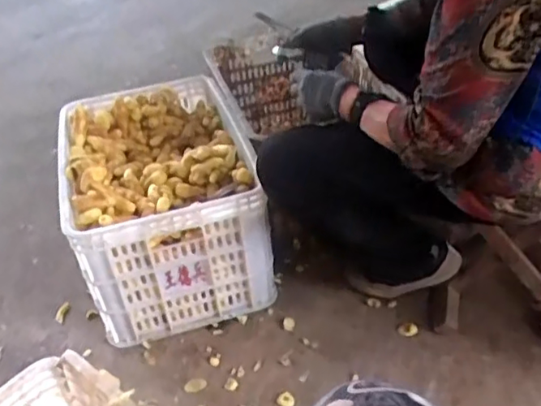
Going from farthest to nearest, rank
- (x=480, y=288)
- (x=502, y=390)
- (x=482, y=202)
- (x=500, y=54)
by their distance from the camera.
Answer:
(x=480, y=288) → (x=502, y=390) → (x=482, y=202) → (x=500, y=54)

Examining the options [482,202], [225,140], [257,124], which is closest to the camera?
[482,202]

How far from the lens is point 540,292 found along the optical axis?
3.297 ft

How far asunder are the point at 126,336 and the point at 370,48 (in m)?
0.70

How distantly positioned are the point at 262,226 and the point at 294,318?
20.8 centimetres

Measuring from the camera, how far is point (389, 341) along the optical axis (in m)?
1.05

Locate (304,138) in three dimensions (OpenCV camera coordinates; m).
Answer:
(0.051, -0.097, 0.879)

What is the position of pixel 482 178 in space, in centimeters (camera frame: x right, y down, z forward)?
(29.2, -3.4, 80.2)

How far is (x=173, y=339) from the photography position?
110.0cm

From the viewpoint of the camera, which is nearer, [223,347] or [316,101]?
[316,101]

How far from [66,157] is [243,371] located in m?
0.53

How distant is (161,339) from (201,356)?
0.10 m

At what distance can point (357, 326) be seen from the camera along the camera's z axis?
108.5 centimetres

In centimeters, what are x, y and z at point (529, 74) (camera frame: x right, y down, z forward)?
(32.8, -16.3, 73.6)

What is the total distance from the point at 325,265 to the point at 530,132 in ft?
1.73

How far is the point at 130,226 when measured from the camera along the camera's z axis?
3.088 feet

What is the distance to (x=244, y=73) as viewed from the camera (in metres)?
1.38

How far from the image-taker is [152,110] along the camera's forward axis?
1220 millimetres

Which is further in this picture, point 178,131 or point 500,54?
point 178,131

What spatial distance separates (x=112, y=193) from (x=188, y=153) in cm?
16.9

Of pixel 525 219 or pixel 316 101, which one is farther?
pixel 316 101

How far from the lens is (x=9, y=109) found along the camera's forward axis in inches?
67.98

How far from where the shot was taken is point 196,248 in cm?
102.2
